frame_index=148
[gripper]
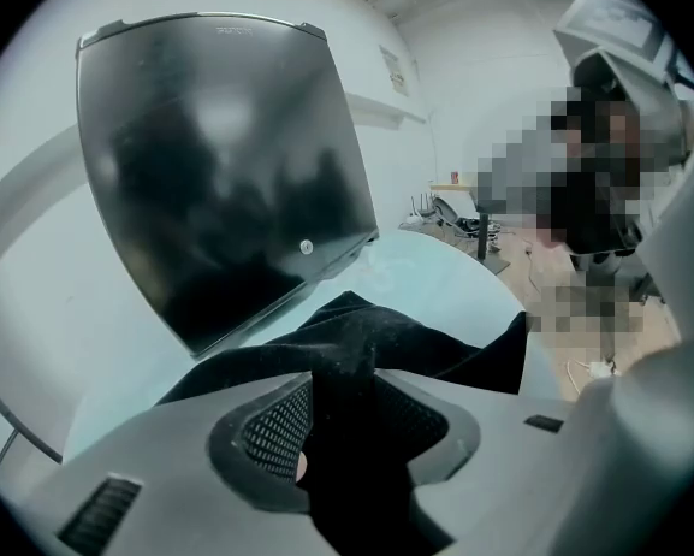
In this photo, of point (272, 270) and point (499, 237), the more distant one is point (499, 237).
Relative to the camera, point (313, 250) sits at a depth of 0.26 m.
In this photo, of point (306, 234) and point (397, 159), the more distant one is point (397, 159).
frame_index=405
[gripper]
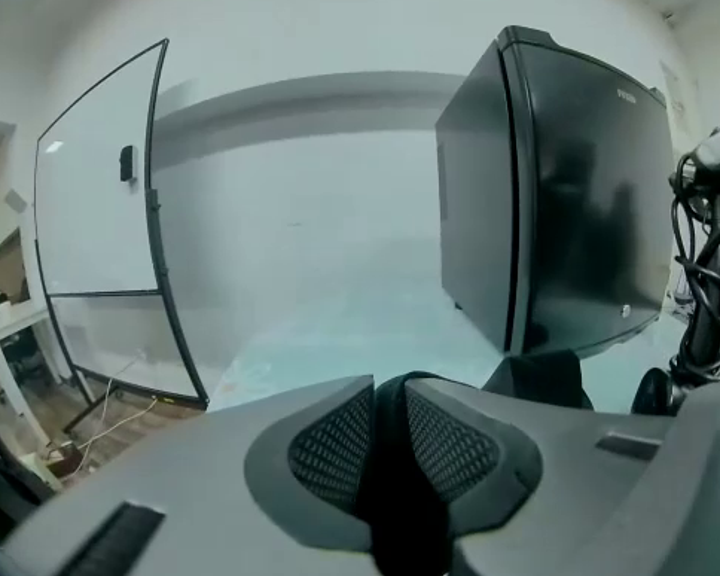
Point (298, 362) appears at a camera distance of 0.40 m.
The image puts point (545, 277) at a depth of 0.22 m.
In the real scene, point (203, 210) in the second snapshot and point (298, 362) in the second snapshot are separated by 0.83 m, point to point.
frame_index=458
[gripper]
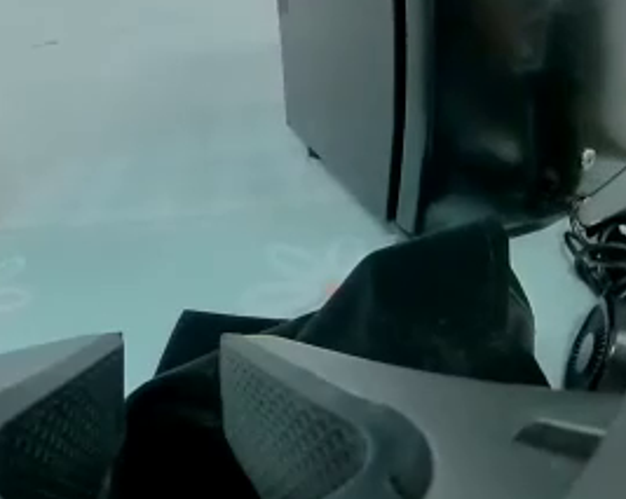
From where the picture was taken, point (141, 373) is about 0.23 m away.
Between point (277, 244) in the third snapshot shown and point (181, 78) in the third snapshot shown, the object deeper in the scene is point (181, 78) in the third snapshot shown.
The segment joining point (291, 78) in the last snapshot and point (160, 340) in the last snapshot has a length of 0.45 m.
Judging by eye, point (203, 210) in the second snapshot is 0.83 m from the camera.
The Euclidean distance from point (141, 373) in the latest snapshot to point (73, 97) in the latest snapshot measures 0.72 m.
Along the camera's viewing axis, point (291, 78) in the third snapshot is 0.53 m out.
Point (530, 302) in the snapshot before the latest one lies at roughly 0.24 m from the camera.
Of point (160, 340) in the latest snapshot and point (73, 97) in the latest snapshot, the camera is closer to point (160, 340) in the latest snapshot.
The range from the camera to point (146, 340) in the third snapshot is 0.26 m.
